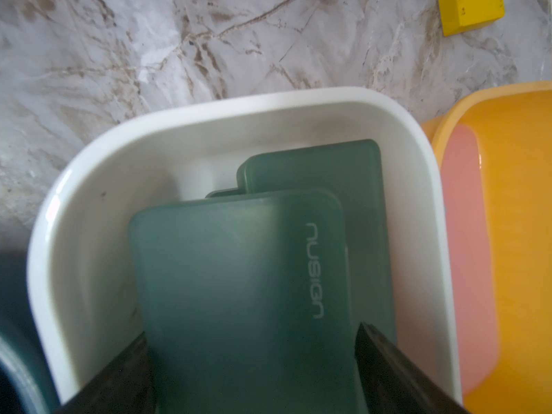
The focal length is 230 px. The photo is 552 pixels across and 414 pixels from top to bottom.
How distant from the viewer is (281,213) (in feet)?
0.232

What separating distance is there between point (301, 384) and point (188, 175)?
0.349ft

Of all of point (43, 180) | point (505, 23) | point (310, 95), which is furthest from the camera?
point (505, 23)

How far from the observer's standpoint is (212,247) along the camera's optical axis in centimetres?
7.0

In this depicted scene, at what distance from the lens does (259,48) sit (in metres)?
0.148

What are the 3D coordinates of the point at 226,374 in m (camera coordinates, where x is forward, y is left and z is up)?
(0.074, 0.016, -0.050)

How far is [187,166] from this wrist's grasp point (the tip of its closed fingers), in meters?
0.089

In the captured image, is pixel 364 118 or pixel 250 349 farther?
pixel 364 118

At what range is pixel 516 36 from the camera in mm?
249

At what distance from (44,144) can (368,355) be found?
0.171 m

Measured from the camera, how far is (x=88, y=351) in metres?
0.074

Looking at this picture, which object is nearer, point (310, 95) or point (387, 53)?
point (310, 95)

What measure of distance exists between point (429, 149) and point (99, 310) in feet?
0.502

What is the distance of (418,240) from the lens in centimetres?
12.8

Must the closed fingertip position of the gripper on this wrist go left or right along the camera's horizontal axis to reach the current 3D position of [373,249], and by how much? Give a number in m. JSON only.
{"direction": "right", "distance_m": 0.054}

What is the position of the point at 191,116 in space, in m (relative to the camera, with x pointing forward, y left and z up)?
(0.074, 0.028, 0.028)

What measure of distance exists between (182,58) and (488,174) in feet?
0.883

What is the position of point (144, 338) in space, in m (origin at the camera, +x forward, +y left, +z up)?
(0.080, 0.047, -0.044)

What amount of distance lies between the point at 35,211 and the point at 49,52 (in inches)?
2.91

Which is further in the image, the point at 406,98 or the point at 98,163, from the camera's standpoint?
the point at 406,98

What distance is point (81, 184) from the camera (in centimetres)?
6.5

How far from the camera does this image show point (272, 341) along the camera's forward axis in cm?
7.4

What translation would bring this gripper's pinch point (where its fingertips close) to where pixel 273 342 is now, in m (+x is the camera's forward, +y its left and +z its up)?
(-0.022, -0.005, 0.010)

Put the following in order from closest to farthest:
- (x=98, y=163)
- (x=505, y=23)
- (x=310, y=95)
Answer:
(x=98, y=163)
(x=310, y=95)
(x=505, y=23)

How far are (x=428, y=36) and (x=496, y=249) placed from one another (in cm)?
19.2

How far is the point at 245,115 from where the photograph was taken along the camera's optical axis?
81 mm

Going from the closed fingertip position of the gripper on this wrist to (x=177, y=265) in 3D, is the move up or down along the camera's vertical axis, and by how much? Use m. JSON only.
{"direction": "up", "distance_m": 0.033}
